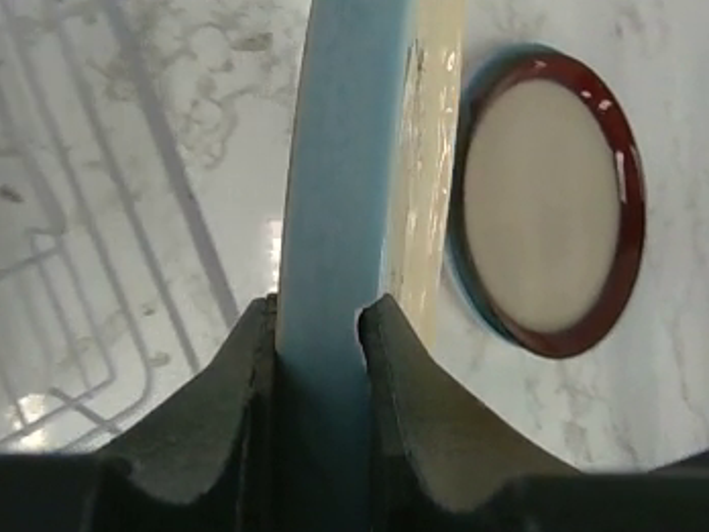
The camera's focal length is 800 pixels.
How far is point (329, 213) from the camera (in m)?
0.109
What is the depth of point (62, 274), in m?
0.350
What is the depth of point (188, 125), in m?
0.392
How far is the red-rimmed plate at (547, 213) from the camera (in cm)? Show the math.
Actual size: about 19.9 cm
Edges: (533, 352), (565, 56)
Size in pixels = sqrt((565 - 533)^2 + (352 - 56)^2) = 298 px
Depth = focal length * actual size / size in pixels = 800 * 19.9 / 298 = 53.4 cm
